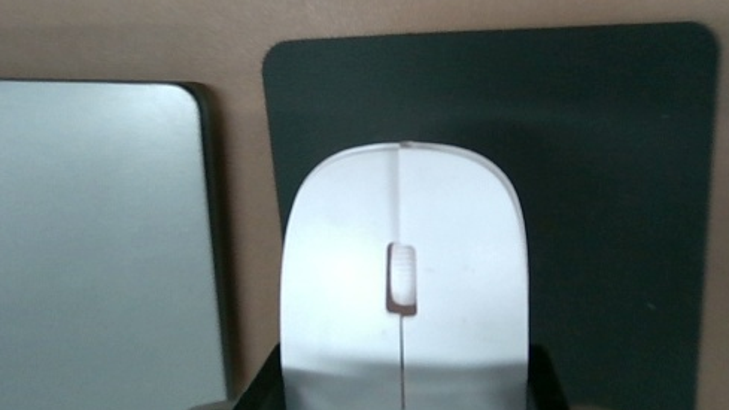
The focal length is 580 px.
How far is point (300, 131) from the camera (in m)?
0.214
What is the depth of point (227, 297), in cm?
23.2
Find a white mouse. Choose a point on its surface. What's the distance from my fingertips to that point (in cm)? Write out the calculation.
Where the fingertips would meet: pixel (409, 391), depth ≈ 16.4 cm
White mouse: pixel (403, 322), depth ≈ 12.6 cm
Forward = object depth − fingertip depth = 12.6 − 16.4 = -3.8 cm
Right of the fingertips ≈ 0.1 cm
Down from the fingertips ≈ -3.0 cm
Straight-line distance = √(forward² + right² + down²) = √((-3.8)² + 0.1² + (-3.0)²) = 4.8 cm
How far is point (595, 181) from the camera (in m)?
0.211
